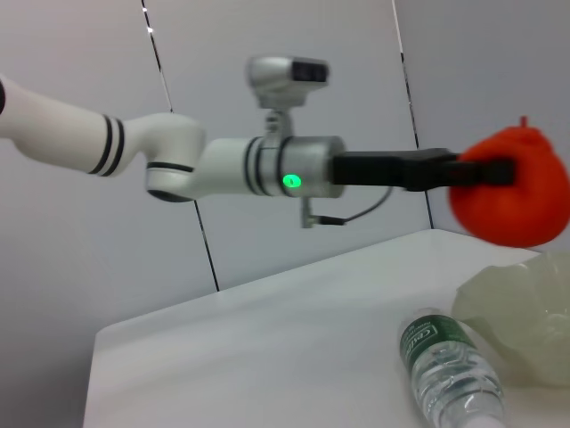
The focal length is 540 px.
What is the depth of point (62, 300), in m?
0.86
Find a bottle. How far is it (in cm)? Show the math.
Location: (456, 387)
Opposite edges: (411, 385), (486, 360)
Size in pixels = √((486 - 411)² + (385 - 360)²) = 79 px
True size ≈ 5.8 cm
Distance = focal length · true size / size in pixels = 540 · 5.8 / 79 = 39.6 cm
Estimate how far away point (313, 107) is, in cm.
93.1
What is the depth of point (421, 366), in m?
0.41
